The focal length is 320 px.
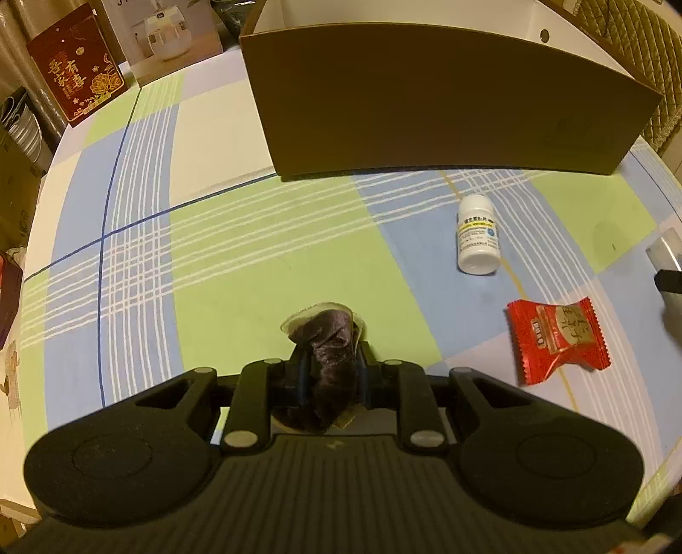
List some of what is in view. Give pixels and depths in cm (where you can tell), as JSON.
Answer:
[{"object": "red gift box", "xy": [77, 89]}, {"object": "brown cardboard box", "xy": [447, 111], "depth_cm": 18.2}, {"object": "red snack packet", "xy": [558, 340], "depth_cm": 13.9}, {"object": "dark purple scrunchie", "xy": [327, 336], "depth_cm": 13.2}, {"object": "white appliance carton", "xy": [166, 38], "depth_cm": 29.6}, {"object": "white pill bottle", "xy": [478, 239], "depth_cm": 17.5}]

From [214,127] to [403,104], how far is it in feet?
0.635

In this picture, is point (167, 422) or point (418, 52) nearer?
point (167, 422)

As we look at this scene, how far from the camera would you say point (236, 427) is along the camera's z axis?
0.064 meters

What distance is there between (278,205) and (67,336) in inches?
8.13

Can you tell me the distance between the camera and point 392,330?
0.180 meters

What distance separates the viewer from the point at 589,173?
0.231 meters

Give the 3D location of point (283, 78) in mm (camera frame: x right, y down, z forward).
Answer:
(-30, -111, 156)

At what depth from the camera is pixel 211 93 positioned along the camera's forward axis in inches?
12.07

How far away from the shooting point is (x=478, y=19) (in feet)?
0.949

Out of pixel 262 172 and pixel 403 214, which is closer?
pixel 403 214

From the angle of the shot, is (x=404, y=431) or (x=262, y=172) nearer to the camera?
(x=404, y=431)

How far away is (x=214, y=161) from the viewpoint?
0.254m

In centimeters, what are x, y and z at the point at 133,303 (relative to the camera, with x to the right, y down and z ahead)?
(-14.7, 2.2, 19.7)

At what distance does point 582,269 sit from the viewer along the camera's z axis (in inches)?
7.39

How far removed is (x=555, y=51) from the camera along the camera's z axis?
0.125m

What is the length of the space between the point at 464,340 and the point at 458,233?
68 millimetres

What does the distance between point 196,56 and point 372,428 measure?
0.483 metres
